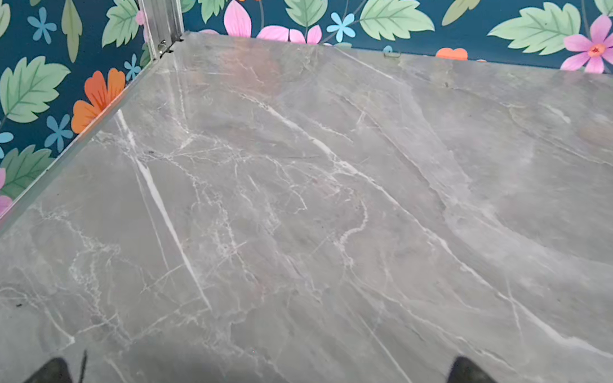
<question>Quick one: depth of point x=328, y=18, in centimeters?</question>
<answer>43.4 cm.</answer>
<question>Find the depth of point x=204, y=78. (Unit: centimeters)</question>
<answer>39.3 cm.</answer>
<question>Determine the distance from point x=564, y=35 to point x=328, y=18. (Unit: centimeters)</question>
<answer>23.8 cm.</answer>
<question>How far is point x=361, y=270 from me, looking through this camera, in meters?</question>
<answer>0.227 m.</answer>
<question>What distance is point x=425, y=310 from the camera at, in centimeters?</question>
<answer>21.1 cm.</answer>
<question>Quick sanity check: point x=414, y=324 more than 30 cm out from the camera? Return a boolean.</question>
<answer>False</answer>
